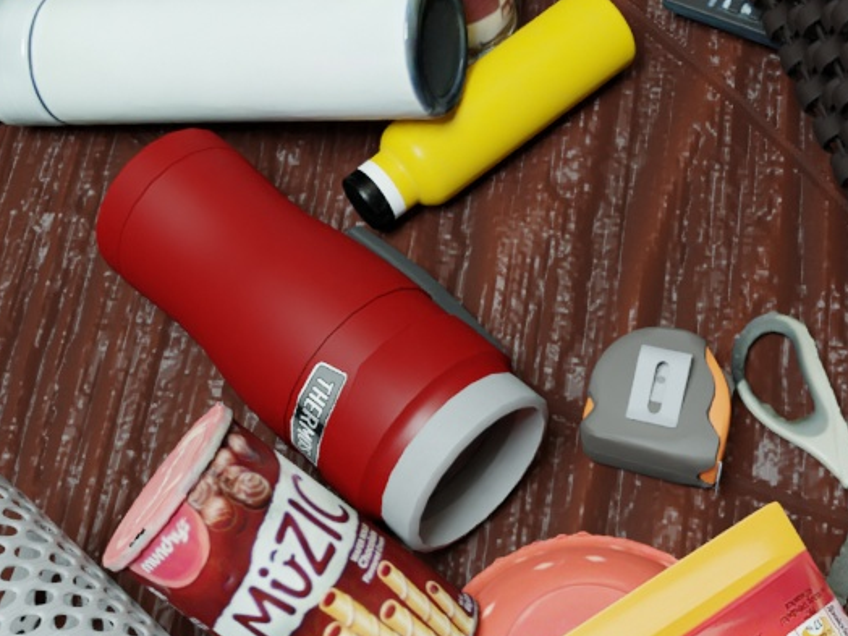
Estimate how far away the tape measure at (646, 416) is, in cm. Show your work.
Edges: (665, 327), (666, 481)
True size across the line of sight ≈ 6.2 cm
Size in the image = √((666 - 665)² + (481 - 327)²) = 154 px
Focal length ≈ 1480 px
Depth = focal length × true size / size in the image = 1480 × 6.2 / 154 = 59.6 cm
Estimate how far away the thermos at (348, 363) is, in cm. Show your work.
Edges: (143, 147), (502, 503)
True size across the line of sight ≈ 21.1 cm
Size in the image = √((502 - 143)² + (503 - 147)²) = 506 px
Depth = focal length × true size / size in the image = 1480 × 21.1 / 506 = 61.7 cm
